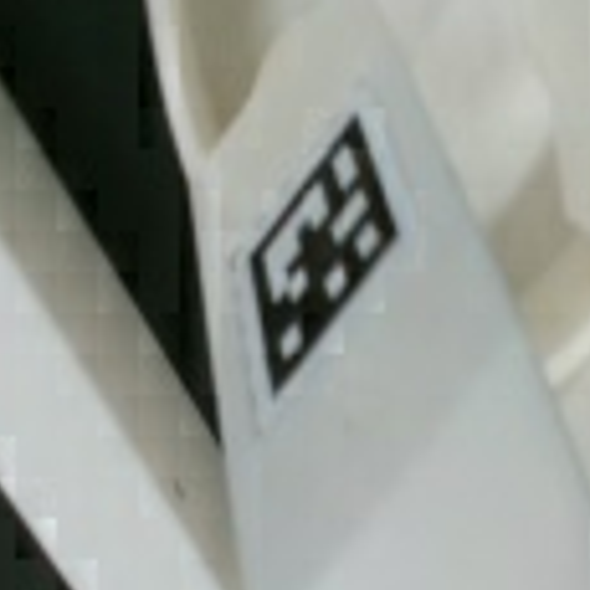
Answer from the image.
(1) Estimate, in the real 3D scene, the distance from the surface at (392, 248) to the surface at (7, 59).
Solution: 10.0 cm
(2) Does the camera see the surface at (135, 392) from a shorter distance than the surface at (387, 474)?
Solution: no
(3) How much farther than the surface at (566, 166) is the surface at (7, 59) from the camera?
Solution: 2.8 cm
